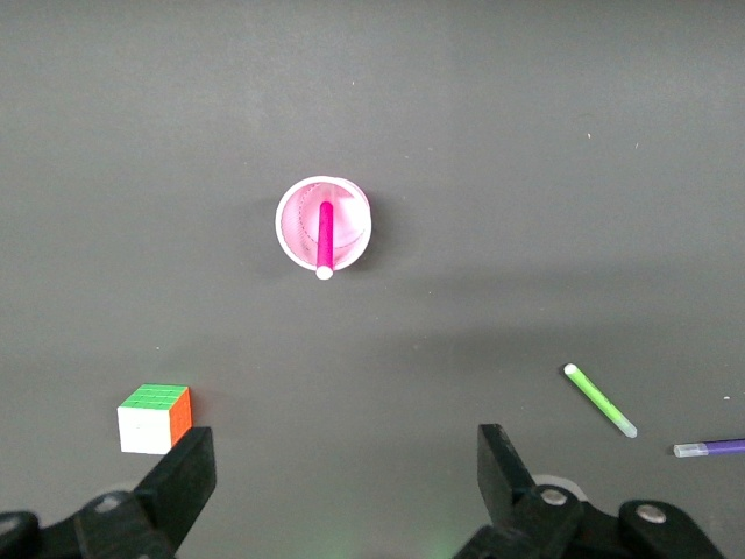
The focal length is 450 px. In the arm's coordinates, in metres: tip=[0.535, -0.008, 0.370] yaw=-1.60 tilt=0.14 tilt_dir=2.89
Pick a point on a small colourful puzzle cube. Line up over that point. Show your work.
Small colourful puzzle cube: pixel (154, 417)
Where the gripper would land: (377, 266)
Error right in the image ≈ -0.261 m
Error up in the image ≈ -0.166 m
Image right, in the arm's axes = (cos(yaw), sin(yaw)) = (cos(-1.60), sin(-1.60)) = (-0.029, -1.000)
Image up, in the arm's axes = (-sin(yaw), cos(yaw)) = (1.000, -0.029)
Move = error right · image right + error up · image up = -0.261 · (-0.029, -1.000) + (-0.166) · (1.000, -0.029) = (-0.158, 0.266) m
Target = tip + move = (0.535, -0.008) + (-0.158, 0.266) = (0.377, 0.258) m
Distance to move = √((-0.158)² + 0.266²) = 0.309 m
Lined up before moving (within 0.02 m)? 0.309 ≥ 0.02, so no
